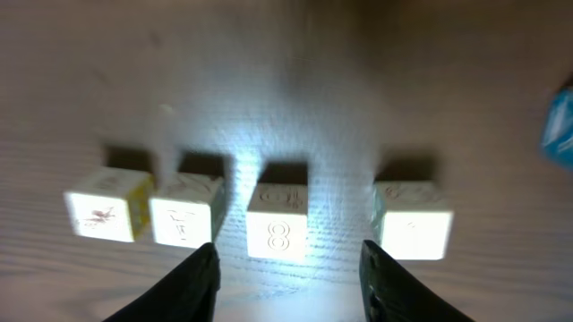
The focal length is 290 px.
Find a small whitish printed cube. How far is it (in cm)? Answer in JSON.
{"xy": [106, 200], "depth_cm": 15.3}
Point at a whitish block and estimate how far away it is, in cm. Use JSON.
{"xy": [413, 216], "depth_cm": 14.1}
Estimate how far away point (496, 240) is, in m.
0.176
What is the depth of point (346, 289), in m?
0.201
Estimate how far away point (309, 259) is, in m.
0.193
